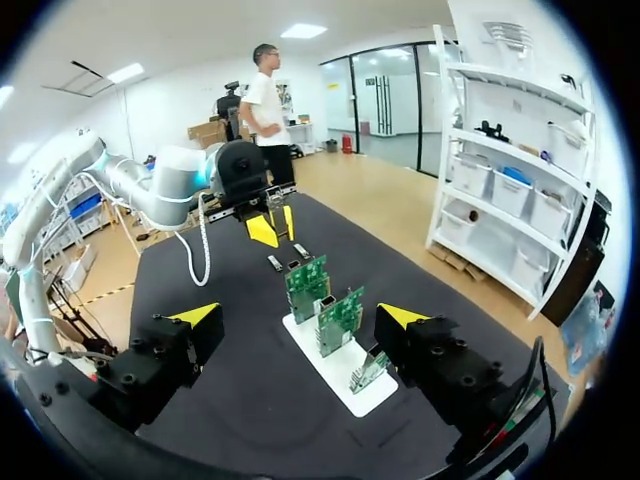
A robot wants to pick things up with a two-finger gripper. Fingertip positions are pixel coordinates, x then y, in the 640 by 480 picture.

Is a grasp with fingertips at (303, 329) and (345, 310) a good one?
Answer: No

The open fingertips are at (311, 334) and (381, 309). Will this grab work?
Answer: No

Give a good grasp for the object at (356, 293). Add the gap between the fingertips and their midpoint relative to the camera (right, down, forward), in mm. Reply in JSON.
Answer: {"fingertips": [[304, 324], [372, 299]], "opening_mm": 88, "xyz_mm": [39, 93, 236]}

